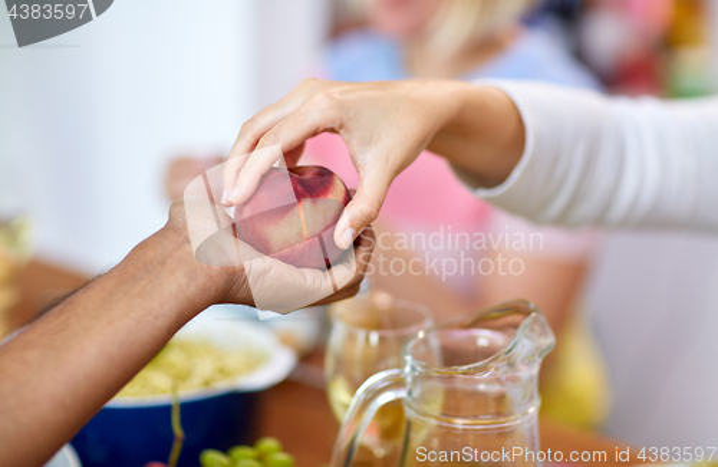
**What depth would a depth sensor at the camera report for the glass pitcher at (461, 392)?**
approximately 0.569 m

